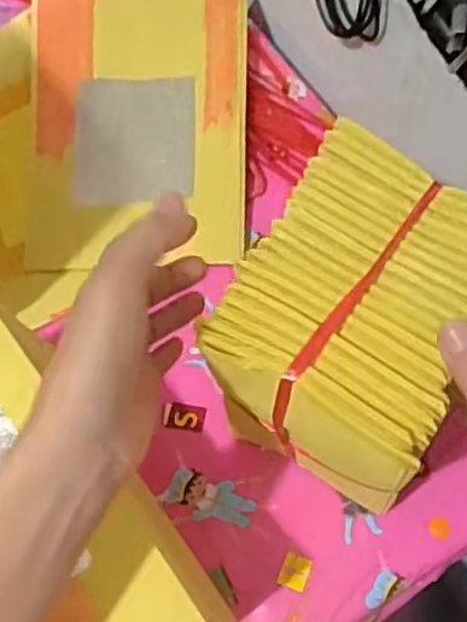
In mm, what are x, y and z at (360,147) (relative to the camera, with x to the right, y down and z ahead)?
(63, -80, 371)

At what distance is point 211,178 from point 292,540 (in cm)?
26.5

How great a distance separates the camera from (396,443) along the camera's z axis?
309 mm

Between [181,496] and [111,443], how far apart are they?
0.189m

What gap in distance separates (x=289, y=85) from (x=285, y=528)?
1.114 feet

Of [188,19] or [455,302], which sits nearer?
[455,302]

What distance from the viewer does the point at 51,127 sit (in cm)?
57.7

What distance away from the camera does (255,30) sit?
2.022ft

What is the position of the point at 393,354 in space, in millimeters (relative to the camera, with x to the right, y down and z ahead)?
(73, 20, 325)

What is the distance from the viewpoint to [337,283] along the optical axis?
1.129ft

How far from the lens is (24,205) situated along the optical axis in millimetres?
560

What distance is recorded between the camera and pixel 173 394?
1.641ft

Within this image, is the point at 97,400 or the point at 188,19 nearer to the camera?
the point at 97,400

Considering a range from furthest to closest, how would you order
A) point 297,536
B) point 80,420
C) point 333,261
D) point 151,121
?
point 151,121 → point 297,536 → point 333,261 → point 80,420

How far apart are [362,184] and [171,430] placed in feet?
0.710

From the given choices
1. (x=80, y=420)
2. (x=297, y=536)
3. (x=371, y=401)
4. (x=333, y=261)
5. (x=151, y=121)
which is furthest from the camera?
(x=151, y=121)

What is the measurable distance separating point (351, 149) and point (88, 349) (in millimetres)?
171

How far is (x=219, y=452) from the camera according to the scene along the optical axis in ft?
1.578

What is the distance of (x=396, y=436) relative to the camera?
309 mm

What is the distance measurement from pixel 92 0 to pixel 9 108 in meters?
0.105

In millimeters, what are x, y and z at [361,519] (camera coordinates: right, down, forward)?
(82, 135, 455)

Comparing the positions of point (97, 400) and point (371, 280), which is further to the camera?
point (371, 280)

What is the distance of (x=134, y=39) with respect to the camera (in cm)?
59.3
